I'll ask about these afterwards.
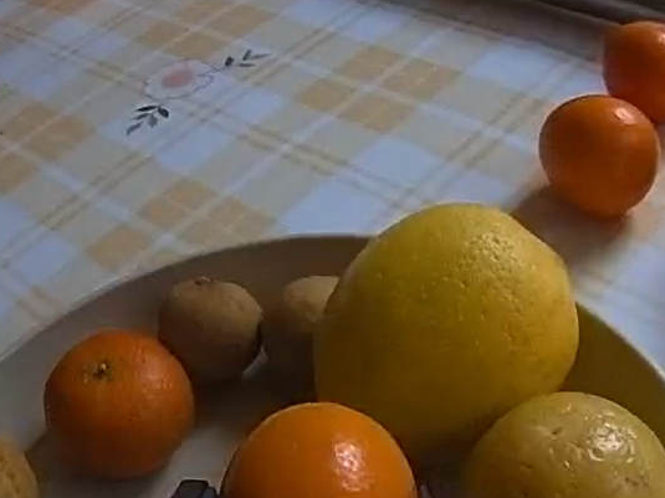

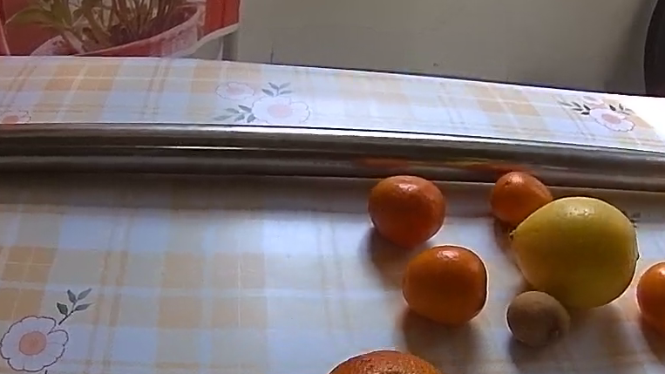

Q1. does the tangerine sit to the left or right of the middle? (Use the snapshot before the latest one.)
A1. Left

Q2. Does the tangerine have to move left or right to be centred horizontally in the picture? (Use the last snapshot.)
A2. Left

